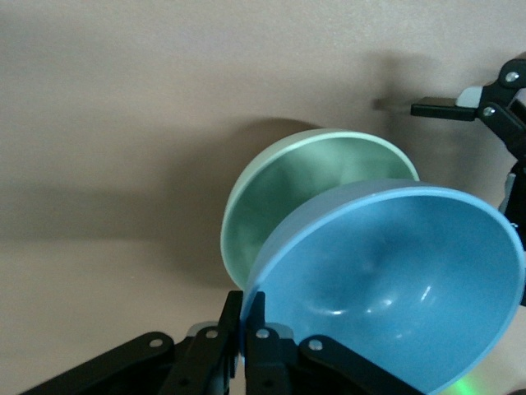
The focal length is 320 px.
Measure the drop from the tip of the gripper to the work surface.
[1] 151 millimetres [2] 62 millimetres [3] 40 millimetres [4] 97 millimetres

4

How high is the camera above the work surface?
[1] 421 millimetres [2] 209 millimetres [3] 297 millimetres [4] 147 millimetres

2

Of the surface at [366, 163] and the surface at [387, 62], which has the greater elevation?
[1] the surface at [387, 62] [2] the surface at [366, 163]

2

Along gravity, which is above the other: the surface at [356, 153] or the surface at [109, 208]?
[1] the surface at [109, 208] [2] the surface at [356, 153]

2

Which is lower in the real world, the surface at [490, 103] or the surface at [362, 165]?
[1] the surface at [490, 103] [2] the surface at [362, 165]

2

